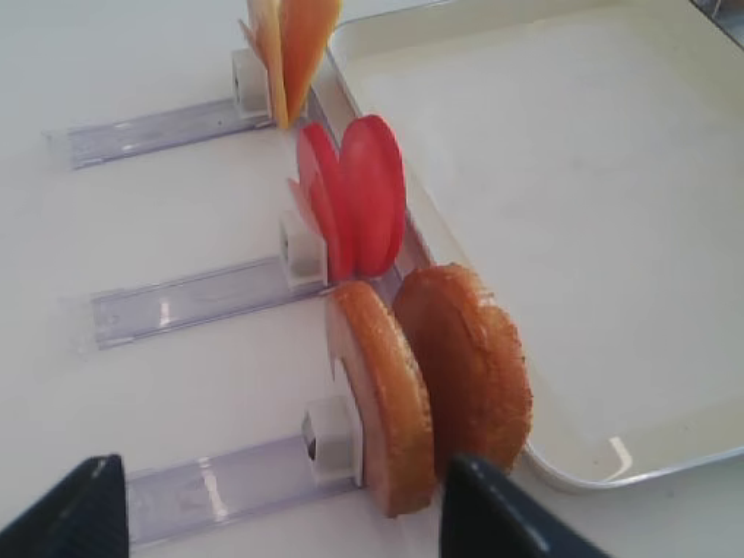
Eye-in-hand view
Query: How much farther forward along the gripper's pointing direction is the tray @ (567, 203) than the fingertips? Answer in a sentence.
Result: In the pointing direction, the distance still to close between the jaws and the tray @ (567, 203) is 31.2cm.
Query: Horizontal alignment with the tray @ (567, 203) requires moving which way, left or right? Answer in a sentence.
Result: The lateral correction needed for the tray @ (567, 203) is to the right.
